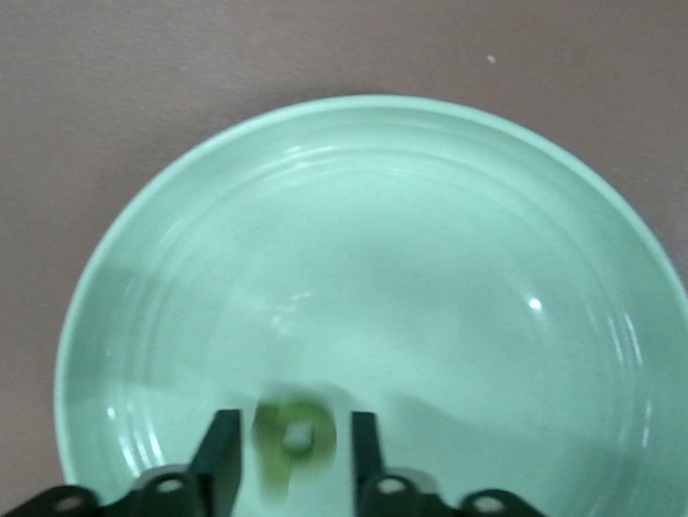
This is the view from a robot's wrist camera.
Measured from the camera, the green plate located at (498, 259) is 18.1 centimeters away.
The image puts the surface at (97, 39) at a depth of 18.2 centimeters.
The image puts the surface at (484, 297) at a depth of 18.4 centimeters.
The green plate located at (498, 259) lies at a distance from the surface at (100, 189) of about 13.7 centimeters.
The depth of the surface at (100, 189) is 19.0 centimeters.
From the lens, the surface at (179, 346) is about 18.9 centimeters away.
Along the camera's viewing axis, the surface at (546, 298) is 18.1 centimeters out.
